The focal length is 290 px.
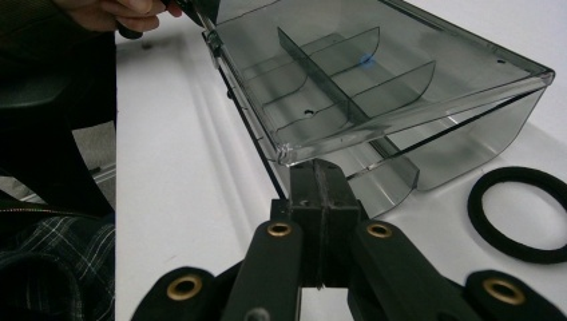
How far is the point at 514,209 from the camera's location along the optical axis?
135mm

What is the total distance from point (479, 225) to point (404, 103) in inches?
3.57

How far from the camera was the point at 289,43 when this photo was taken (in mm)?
235

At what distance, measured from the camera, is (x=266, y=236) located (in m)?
0.07

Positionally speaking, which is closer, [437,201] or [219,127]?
[437,201]

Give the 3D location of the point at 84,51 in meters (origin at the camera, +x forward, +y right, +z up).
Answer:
(0.315, -0.217, 0.119)

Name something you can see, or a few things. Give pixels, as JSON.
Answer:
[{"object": "black rubber ring", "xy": [520, 211]}]

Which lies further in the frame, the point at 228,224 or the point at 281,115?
the point at 281,115

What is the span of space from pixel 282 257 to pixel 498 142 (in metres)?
0.14

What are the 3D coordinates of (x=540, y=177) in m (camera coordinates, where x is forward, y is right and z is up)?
(0.137, 0.122, -0.008)

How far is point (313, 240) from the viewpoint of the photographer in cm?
7.5

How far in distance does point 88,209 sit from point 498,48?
491 millimetres

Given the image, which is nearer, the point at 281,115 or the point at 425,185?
the point at 425,185

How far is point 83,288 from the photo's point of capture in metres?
0.27

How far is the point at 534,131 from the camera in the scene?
0.525 ft

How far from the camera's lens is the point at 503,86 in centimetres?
12.4

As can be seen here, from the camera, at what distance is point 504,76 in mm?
137

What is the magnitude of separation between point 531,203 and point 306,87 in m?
0.15
